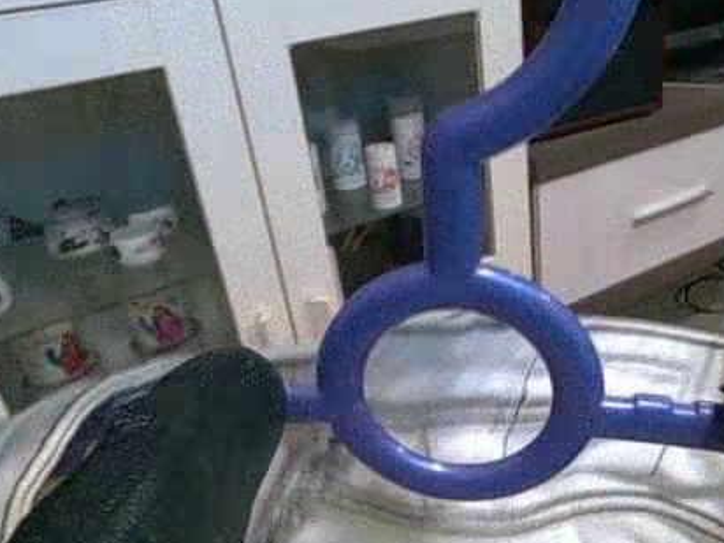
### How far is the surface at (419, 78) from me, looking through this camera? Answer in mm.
That's 926 mm.

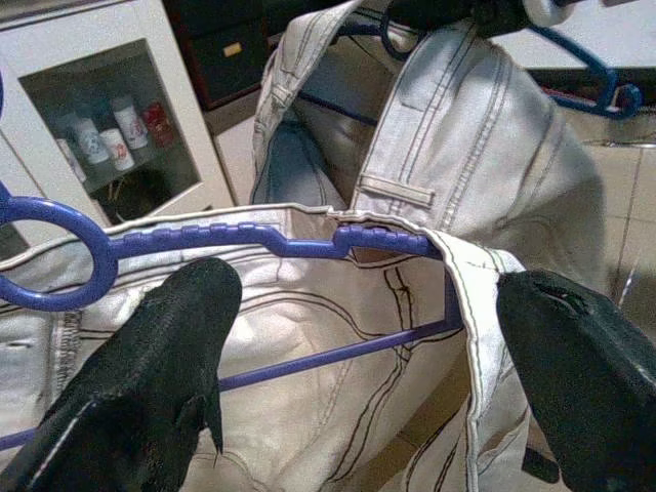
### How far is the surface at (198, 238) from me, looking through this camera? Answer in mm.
That's 133 mm.

